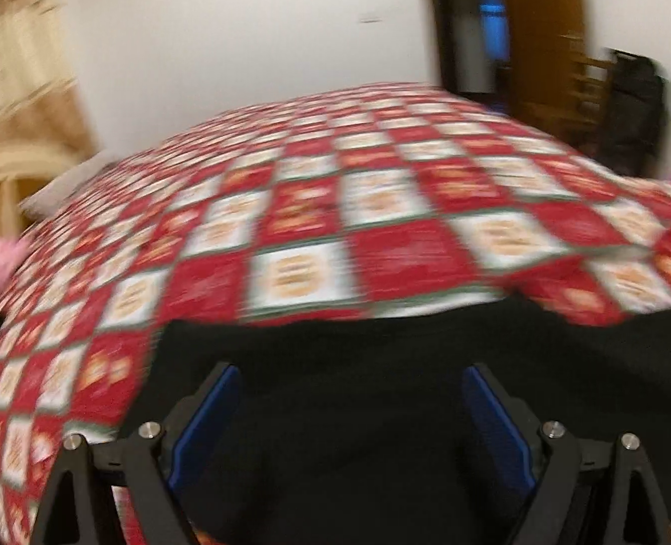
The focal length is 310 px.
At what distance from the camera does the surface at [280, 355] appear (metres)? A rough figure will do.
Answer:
0.18 metres or so.
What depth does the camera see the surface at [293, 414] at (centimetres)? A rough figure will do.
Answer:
Maybe 15 centimetres.
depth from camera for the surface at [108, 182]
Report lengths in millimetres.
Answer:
Depth: 914 millimetres.
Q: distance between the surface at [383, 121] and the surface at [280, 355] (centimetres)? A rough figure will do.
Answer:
Estimated: 57 centimetres.
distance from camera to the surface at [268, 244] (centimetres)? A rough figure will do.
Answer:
The camera is 31 centimetres from the surface at [268, 244].
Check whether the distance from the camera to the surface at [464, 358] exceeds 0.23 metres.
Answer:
No
